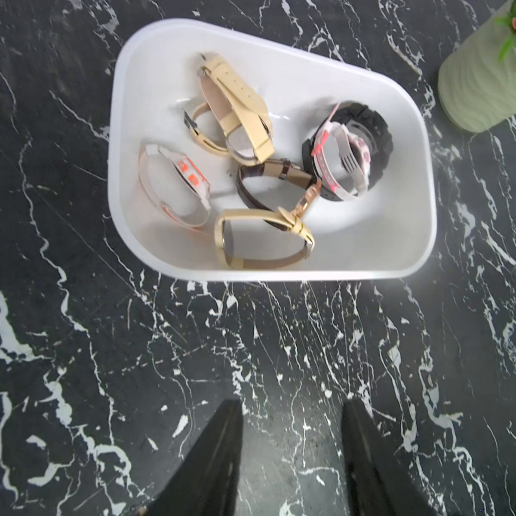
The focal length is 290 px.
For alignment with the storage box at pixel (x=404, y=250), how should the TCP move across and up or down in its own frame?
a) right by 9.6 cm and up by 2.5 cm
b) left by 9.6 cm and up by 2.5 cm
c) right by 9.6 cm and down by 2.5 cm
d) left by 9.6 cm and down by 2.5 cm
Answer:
c) right by 9.6 cm and down by 2.5 cm
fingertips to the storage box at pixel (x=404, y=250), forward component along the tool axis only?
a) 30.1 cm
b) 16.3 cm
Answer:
b) 16.3 cm
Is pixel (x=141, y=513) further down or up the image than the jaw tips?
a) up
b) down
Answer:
b) down
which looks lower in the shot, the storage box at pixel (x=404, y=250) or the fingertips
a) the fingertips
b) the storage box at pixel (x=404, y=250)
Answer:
a) the fingertips
